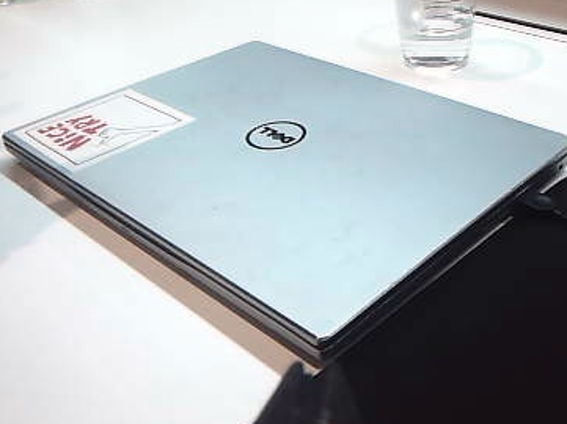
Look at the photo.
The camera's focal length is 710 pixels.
For alignment with the laptop, what lateral step should the arm take, in cm? -> left by 4.3 cm
Along the gripper's pointing direction, would the laptop lie beyond a 50 cm advance? True or false? -> false
